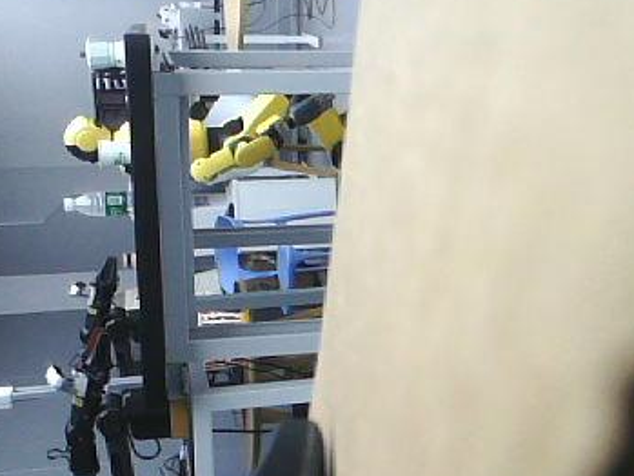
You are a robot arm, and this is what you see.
the surface at (46,51) distance from lens (meters) = 6.01
the surface at (220,407) distance from lens (meters) = 2.16
the surface at (184,93) distance from lens (meters) = 1.94
the surface at (46,222) distance from lens (meters) = 6.28
the surface at (355,462) distance from lens (meters) = 0.10
the surface at (40,193) distance from lens (meters) = 6.23
the surface at (287,151) z-depth (meters) = 3.59
the surface at (355,462)–the surface at (46,51) distance (meters) = 6.30
